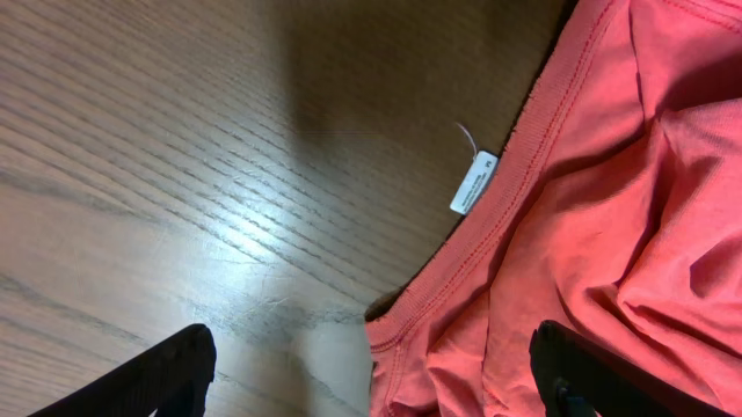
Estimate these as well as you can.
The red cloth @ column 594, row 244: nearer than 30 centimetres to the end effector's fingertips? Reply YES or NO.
YES.
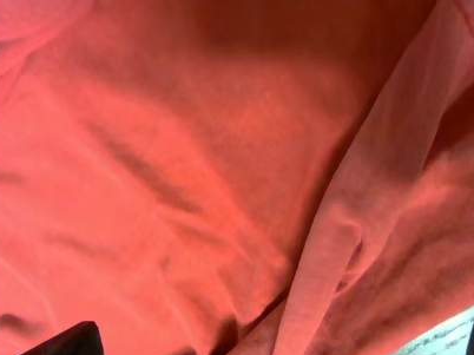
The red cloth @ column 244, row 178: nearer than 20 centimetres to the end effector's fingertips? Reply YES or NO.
YES.
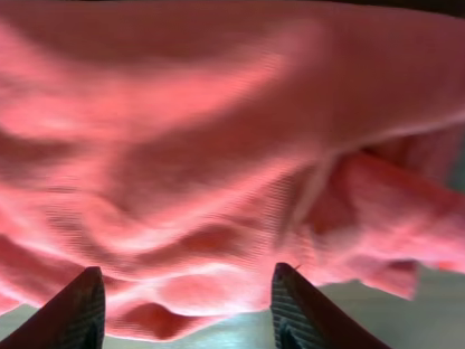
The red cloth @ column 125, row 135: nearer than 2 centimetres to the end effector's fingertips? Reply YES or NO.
NO.
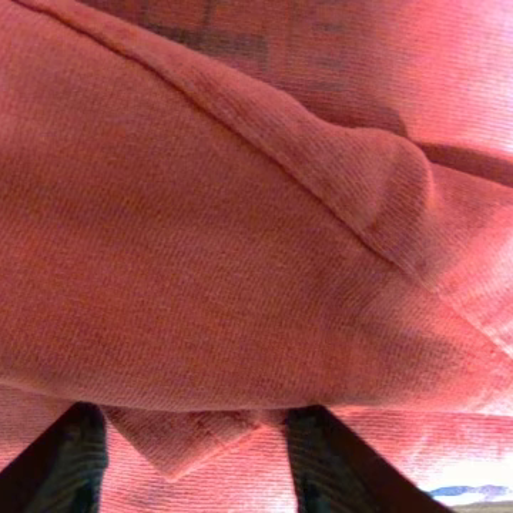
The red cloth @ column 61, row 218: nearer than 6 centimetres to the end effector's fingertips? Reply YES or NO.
YES.
